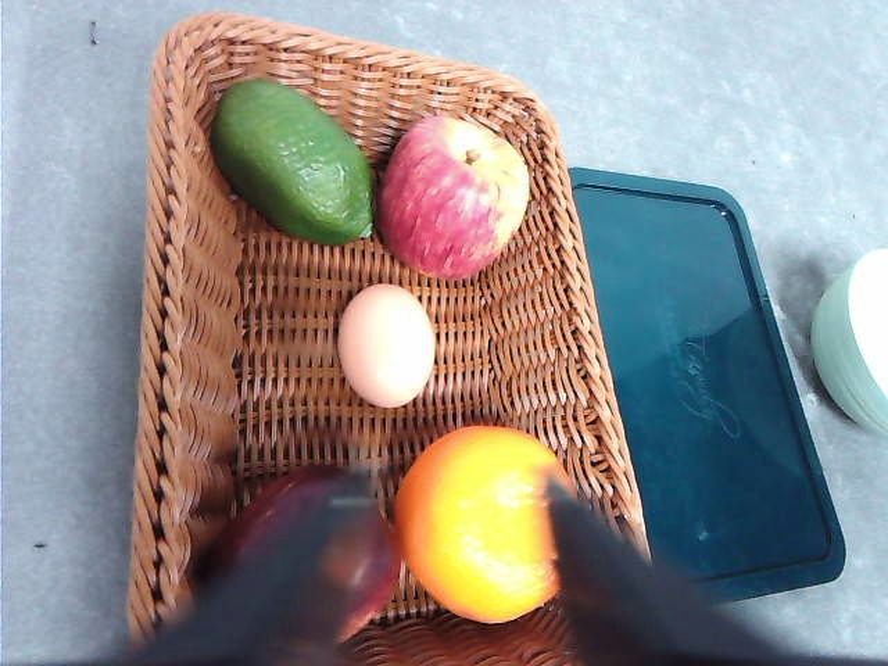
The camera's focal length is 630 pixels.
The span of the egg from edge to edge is 0.04 metres.
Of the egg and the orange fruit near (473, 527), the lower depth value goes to the orange fruit.
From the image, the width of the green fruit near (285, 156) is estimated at 0.05 metres.
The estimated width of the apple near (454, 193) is 0.07 metres.
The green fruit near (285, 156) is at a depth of 0.27 metres.
